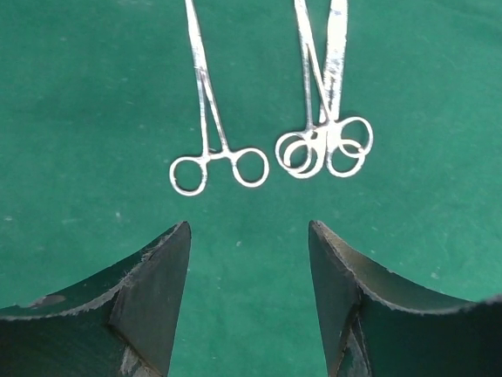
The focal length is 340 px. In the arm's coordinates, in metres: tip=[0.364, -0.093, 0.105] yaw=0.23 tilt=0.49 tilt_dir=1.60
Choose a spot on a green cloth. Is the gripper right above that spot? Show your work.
Green cloth: pixel (91, 111)
Going straight down, the gripper lands at: (241, 161)
Error right in the image ~ -0.090 m
Error up in the image ~ 0.036 m
Image right, in the arm's axes = (cos(yaw), sin(yaw)) = (cos(0.23), sin(0.23)) = (0.974, 0.228)
Image up, in the arm's axes = (-sin(yaw), cos(yaw)) = (-0.228, 0.974)
Move = error right * image right + error up * image up = -0.090 * (0.974, 0.228) + 0.036 * (-0.228, 0.974) = (-0.096, 0.015) m
New position = tip + move = (0.364, -0.093) + (-0.096, 0.015) = (0.268, -0.078) m
Distance to move = sqrt((-0.096)**2 + 0.015**2) = 0.097 m
Lined up (within 0.02 m)? 0.097 >= 0.02, so no
